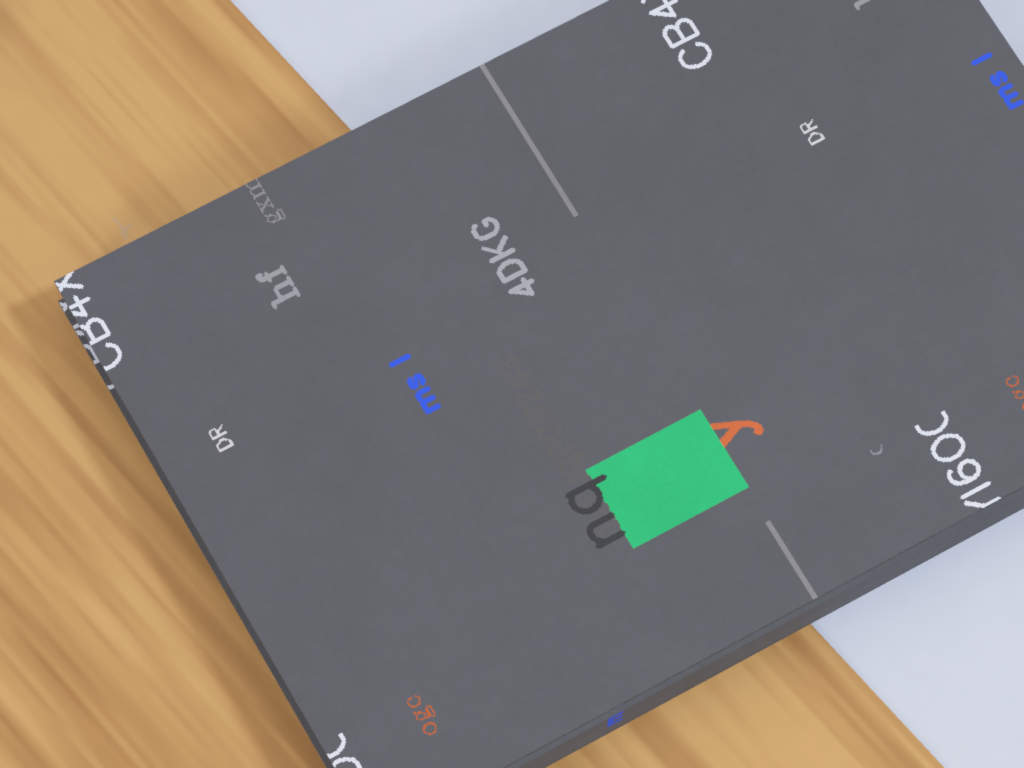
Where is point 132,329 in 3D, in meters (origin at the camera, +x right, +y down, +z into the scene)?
(-0.068, -0.010, 0.819)

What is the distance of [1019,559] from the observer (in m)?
0.816

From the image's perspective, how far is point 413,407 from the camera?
814 millimetres

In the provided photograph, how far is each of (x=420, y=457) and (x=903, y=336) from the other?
0.293ft

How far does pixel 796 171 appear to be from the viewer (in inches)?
32.77

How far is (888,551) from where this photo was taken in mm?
805

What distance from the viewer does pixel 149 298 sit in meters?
0.822

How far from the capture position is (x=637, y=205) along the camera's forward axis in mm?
829

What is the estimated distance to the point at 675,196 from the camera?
2.724 ft

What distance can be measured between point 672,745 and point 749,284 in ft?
0.280

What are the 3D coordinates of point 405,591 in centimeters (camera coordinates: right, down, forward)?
(-1.9, 3.6, 80.1)

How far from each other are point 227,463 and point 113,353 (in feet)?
0.097

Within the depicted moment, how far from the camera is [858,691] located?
806mm

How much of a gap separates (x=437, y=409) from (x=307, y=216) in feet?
0.145

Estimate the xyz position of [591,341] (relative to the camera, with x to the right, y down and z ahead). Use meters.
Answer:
(0.014, -0.008, 0.819)

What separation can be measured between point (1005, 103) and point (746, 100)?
0.047m

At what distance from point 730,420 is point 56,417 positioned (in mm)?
121

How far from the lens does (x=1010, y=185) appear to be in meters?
0.832
